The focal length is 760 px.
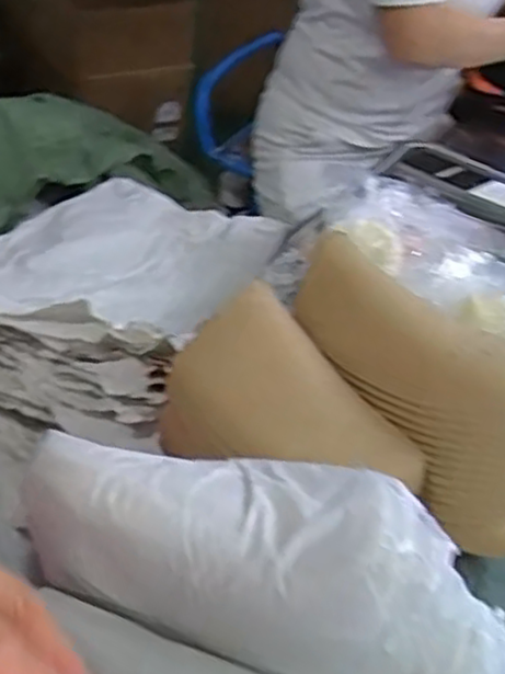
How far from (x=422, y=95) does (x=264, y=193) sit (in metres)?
0.28

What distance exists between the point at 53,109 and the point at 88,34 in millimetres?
618

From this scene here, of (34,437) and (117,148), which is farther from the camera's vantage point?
(117,148)

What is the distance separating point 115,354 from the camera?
2.394 ft

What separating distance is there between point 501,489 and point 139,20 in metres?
1.73

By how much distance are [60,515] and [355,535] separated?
6.15 inches

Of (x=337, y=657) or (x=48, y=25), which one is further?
(x=48, y=25)

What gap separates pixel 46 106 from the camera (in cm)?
150.6

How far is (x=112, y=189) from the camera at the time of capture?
99.4cm

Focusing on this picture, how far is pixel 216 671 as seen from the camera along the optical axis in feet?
1.29

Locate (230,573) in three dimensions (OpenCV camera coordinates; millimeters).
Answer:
(-11, 114, 368)

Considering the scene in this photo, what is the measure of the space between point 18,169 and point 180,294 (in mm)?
733

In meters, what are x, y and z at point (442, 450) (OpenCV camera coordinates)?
(0.129, 0.078, 0.523)

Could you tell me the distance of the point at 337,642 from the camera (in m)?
0.36

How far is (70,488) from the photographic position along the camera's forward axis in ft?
1.29

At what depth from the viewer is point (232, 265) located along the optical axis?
89.3cm

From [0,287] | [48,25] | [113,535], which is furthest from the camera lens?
[48,25]

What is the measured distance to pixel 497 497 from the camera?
0.52m

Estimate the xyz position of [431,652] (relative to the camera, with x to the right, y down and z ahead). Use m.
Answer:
(0.087, 0.154, 0.376)

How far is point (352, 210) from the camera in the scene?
2.492ft

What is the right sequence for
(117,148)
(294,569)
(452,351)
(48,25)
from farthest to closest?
(48,25)
(117,148)
(452,351)
(294,569)

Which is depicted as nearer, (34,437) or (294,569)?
(294,569)

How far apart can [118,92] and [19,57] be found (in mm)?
340
